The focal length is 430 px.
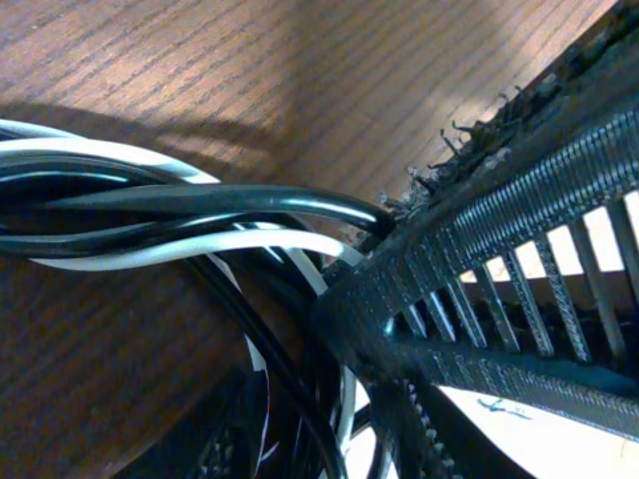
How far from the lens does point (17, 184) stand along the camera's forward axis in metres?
0.071

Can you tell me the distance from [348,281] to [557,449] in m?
0.126

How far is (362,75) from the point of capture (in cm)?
11.6

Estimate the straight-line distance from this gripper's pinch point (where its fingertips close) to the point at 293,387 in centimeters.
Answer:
0.9

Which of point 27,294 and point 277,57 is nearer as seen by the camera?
point 27,294

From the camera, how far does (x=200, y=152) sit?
3.77 inches

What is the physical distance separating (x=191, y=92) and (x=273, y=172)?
0.025 metres

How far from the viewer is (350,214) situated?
0.079 meters

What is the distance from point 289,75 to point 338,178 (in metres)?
0.028

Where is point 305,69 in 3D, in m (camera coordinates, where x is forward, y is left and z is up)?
(0.108, 0.003, 0.042)

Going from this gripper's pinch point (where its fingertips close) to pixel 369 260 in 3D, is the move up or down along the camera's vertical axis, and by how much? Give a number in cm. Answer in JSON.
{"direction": "up", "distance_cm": 3.0}

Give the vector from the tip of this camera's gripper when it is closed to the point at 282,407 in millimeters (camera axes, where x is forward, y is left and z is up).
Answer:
(1, 8, -4)

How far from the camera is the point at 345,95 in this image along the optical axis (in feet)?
0.373

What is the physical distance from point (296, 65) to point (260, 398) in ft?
0.256

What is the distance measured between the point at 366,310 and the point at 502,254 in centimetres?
2.8

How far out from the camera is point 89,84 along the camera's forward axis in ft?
0.282

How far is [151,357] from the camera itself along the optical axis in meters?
0.090

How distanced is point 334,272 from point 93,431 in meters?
0.057

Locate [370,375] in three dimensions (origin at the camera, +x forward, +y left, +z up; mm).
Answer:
(86, -10, -27)

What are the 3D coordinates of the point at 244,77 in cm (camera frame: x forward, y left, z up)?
(10.1, 1.7, 3.8)

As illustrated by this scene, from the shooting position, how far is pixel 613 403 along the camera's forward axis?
0.189 ft

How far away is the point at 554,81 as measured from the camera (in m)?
0.059

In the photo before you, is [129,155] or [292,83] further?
[292,83]

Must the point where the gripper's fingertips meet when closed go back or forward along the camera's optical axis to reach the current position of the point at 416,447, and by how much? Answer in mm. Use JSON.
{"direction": "back", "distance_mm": 22}

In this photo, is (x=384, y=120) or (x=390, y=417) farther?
(x=384, y=120)
